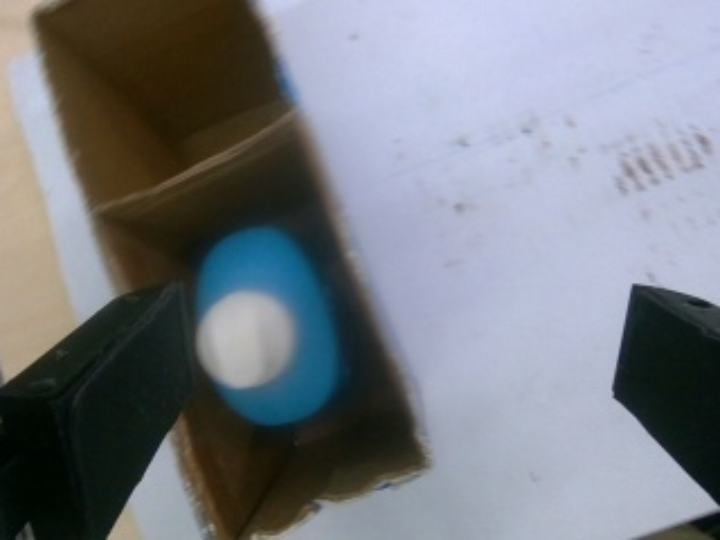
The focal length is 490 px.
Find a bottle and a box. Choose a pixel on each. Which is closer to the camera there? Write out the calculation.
Bottle: at (264, 327), depth: about 16.2 cm
Box: at (151, 257), depth: about 24.0 cm
Depths: 16.2 < 24.0
Closer: bottle
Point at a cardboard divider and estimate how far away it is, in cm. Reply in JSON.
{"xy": [203, 169], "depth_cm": 20.9}
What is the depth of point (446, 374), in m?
0.349
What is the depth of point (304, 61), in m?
0.380
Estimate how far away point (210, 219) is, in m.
0.271
